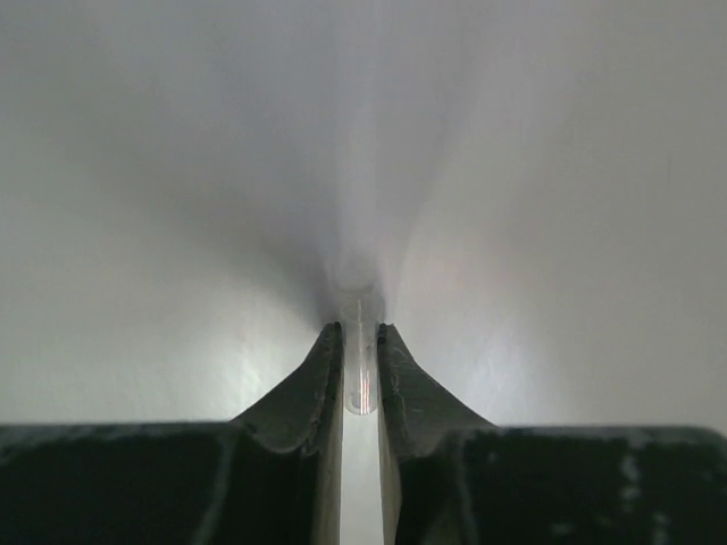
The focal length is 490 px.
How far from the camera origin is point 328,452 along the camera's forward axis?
73mm

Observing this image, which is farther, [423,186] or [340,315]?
[340,315]

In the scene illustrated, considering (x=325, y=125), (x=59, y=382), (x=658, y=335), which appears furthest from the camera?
(x=658, y=335)

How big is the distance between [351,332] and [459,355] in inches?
1.67

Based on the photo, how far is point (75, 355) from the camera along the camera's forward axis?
0.452ft

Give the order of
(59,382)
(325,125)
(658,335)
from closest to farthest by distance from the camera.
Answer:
(325,125)
(59,382)
(658,335)

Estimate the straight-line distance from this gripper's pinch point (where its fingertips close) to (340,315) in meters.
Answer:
0.009

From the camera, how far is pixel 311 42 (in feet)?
0.327

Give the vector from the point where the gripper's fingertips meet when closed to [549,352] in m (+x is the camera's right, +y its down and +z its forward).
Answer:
(0.070, 0.012, 0.032)

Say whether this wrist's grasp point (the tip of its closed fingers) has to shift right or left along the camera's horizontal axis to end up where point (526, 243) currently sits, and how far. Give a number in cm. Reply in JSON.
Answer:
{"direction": "right", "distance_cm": 4.9}

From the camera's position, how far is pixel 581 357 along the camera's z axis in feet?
0.612

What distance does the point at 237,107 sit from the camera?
10.5cm

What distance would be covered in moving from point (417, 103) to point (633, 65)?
54mm

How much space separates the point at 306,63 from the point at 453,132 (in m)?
0.039

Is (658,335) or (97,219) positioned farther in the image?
(658,335)

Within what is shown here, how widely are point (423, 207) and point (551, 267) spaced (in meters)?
0.052

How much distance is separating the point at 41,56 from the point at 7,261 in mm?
51

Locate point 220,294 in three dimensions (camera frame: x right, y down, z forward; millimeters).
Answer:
(-39, 6, 134)

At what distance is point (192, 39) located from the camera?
0.311 feet

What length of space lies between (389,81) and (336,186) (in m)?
0.028

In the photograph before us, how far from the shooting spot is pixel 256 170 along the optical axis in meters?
0.114

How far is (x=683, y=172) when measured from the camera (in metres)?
0.140

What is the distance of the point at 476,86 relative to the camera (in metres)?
0.112

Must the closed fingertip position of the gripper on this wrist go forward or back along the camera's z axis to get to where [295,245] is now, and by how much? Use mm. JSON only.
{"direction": "back", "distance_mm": 20}

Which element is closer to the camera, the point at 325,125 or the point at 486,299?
the point at 325,125

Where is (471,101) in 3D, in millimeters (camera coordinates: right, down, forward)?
(25, -40, 114)

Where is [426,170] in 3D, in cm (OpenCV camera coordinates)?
(1.6, -2.6, 12.3)
